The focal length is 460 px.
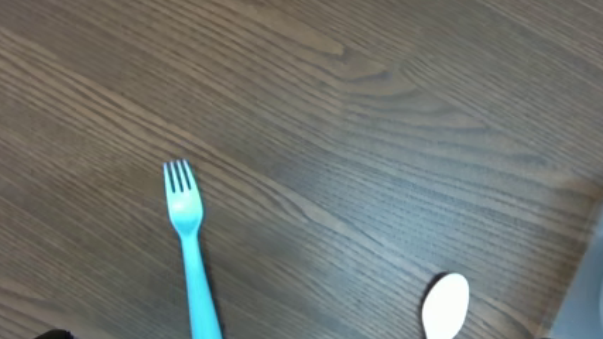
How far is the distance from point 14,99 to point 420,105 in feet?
1.04

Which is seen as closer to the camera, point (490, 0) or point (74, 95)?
point (74, 95)

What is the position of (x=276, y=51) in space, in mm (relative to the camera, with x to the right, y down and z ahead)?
(-20, -93, 370)

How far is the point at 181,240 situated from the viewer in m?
0.34

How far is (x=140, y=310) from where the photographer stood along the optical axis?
34.1 centimetres

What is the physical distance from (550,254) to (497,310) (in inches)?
2.41

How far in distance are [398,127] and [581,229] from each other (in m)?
0.17

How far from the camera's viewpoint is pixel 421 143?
365 millimetres

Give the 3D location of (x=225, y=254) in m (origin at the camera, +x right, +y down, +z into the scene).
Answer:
(-0.058, 0.065, 0.348)

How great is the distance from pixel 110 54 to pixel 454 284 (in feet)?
1.05

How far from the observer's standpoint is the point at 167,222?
0.35 meters

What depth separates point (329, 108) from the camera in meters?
0.37

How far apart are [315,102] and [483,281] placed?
193 mm

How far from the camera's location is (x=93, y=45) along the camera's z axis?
1.195 feet

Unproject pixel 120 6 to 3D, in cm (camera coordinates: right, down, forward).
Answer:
(-14.3, -12.9, 36.9)

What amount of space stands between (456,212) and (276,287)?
0.15 metres

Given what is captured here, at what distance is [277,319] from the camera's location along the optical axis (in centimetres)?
34.4

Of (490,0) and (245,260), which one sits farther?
(490,0)

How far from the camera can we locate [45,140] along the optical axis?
35.3cm

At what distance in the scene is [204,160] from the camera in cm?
35.6

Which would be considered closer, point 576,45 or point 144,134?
point 144,134
